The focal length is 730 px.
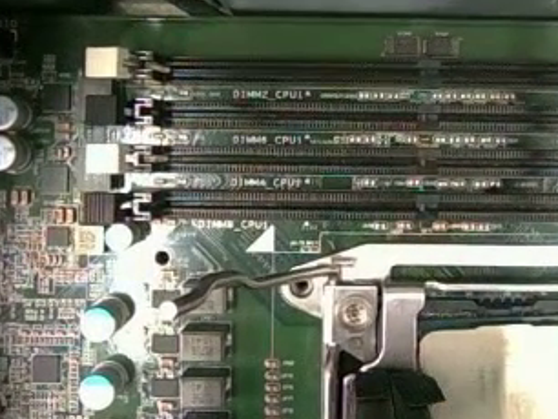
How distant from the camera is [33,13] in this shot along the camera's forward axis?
0.17 metres

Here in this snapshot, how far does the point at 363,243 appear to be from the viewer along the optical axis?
0.17 m

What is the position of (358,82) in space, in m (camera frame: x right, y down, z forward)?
(0.018, -0.029, 0.164)

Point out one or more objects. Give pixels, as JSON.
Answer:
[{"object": "thin wire locking lever", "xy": [270, 281]}]

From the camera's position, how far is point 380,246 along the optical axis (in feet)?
0.55

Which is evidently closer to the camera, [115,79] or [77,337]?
[115,79]

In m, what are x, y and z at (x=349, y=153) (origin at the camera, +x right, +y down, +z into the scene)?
(0.016, -0.013, 0.166)

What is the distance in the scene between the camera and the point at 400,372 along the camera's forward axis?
16.2cm

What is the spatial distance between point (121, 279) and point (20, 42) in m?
0.06

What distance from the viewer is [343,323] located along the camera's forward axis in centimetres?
16.7

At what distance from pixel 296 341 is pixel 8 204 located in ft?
0.24

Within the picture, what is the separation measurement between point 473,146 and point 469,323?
0.131 ft

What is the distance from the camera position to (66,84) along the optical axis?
0.17m

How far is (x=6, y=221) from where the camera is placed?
0.572 ft

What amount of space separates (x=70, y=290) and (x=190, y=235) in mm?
31

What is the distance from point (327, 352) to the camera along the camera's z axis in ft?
0.55
